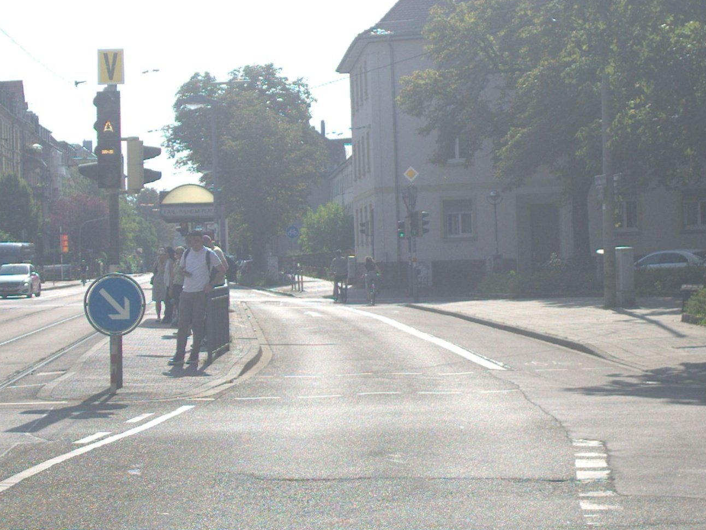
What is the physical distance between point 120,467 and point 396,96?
209 ft

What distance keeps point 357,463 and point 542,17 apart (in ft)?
181

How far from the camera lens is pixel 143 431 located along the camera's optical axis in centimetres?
1621

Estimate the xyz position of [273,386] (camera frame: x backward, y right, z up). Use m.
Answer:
(-21.68, -0.92, -1.40)

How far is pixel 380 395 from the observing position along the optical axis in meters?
20.1

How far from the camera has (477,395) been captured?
66.5 ft

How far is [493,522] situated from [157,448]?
4.64 m

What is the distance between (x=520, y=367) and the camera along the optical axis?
25721 millimetres

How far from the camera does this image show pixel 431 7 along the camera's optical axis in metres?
77.0

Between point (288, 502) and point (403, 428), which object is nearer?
point (288, 502)

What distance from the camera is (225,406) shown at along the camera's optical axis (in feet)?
61.7

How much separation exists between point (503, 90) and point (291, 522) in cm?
6503

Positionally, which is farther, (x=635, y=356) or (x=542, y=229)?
(x=542, y=229)

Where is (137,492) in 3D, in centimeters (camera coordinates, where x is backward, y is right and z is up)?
(-1197, -139, -145)

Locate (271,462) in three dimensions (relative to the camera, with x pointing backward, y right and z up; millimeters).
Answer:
(-13585, -593, -1423)

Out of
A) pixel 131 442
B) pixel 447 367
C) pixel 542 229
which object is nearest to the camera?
pixel 131 442

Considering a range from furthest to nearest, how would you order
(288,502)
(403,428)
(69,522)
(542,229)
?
(542,229), (403,428), (288,502), (69,522)

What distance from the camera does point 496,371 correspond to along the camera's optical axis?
24.6m

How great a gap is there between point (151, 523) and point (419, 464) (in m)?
3.24

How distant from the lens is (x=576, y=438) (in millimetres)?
15265

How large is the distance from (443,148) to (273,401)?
56.8 metres

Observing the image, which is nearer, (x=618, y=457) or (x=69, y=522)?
(x=69, y=522)

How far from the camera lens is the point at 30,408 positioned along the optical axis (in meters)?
18.6
